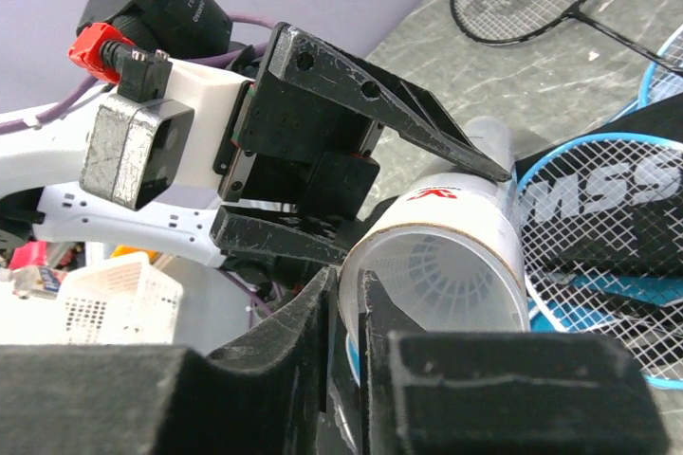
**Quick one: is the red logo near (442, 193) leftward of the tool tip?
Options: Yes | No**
No

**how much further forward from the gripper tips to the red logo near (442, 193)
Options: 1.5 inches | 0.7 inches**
1.5 inches

